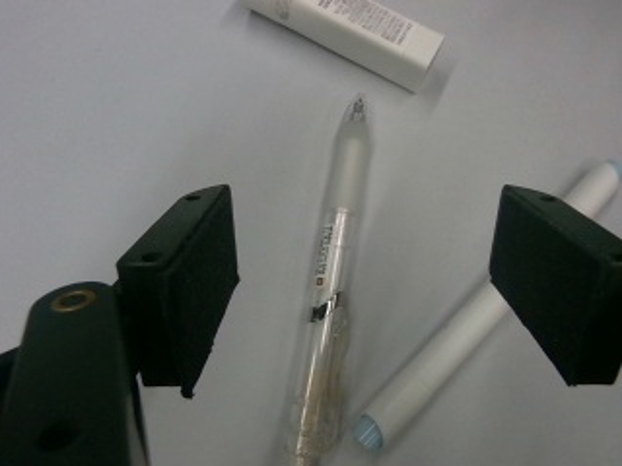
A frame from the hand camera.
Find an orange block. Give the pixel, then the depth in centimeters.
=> There isn't an orange block in this view.
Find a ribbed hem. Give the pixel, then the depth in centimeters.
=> I'd need a view that shows the ribbed hem, and this one doesn't.
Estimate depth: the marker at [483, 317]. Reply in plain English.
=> Somewhere near 15.0 cm.
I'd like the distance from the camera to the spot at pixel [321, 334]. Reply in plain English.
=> That's 15.6 cm.
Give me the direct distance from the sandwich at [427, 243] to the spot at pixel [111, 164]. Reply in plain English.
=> This photo doesn't show any sandwich.
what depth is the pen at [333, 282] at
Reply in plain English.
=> 16.1 cm, roughly.
